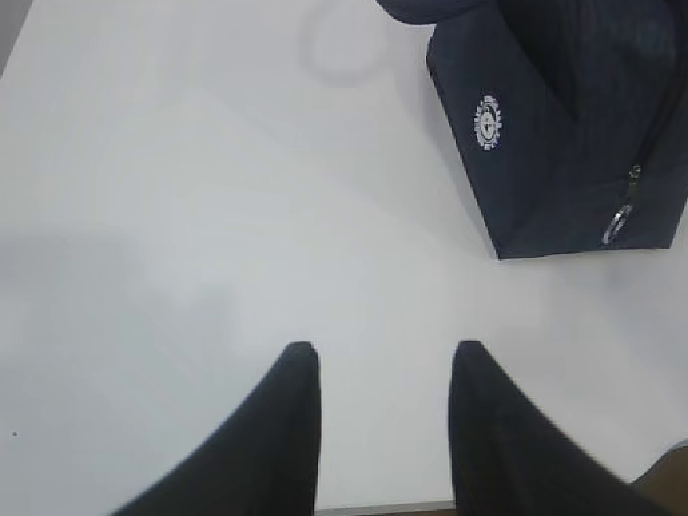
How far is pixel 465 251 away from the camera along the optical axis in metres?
0.422

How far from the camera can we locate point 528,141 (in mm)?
357

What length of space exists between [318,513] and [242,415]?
0.867ft

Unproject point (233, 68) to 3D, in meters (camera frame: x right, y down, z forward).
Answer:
(-0.087, -0.148, 0.511)

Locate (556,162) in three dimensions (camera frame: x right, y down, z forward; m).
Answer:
(0.111, -0.050, 0.336)

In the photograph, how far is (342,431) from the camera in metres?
0.358

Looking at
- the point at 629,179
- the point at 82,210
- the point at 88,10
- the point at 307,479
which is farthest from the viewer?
the point at 88,10

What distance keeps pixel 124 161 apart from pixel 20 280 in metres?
0.104

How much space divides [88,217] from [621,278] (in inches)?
13.44

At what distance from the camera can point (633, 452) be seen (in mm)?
352

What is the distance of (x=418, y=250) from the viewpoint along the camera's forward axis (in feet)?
1.384

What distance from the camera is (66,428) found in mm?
356

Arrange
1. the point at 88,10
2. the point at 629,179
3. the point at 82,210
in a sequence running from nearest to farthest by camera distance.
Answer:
1. the point at 629,179
2. the point at 82,210
3. the point at 88,10

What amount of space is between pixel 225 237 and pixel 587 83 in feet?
0.777

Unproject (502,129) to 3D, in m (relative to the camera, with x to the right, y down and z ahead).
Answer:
(0.094, -0.076, 0.381)

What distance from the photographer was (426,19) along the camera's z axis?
1.112 ft

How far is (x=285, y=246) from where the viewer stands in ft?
1.381

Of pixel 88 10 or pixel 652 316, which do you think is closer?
pixel 652 316

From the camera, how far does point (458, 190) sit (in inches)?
17.72

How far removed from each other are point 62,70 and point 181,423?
11.78 inches

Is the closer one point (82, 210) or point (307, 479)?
point (307, 479)

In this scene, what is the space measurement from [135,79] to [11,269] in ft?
0.573

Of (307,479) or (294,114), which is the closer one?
(307,479)
